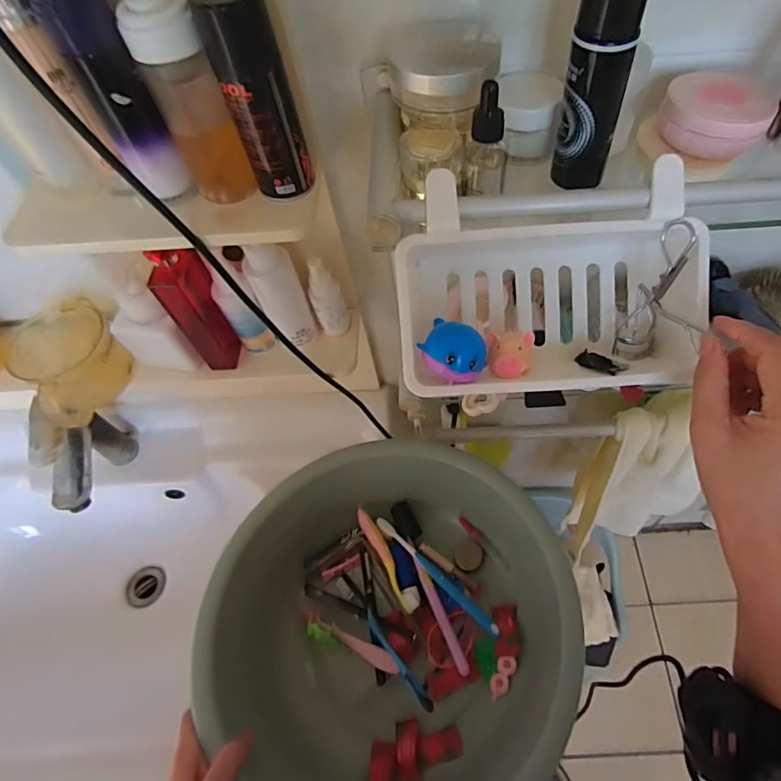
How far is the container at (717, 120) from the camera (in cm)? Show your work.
Endpoints: (658, 115), (775, 115)
Real size ~ 8.4 cm
Size in the image = 775 - 658 = 117 px
Focal length ~ 500 px
Depth = focal length * real size / size in the image = 500 * 8.4 / 117 = 35.9 cm
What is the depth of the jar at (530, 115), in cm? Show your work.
Endpoints: (529, 70), (529, 160)
Real size ~ 6.7 cm
Size in the image = 160 - 70 = 90 px
Depth = focal length * real size / size in the image = 500 * 6.7 / 90 = 37.2 cm
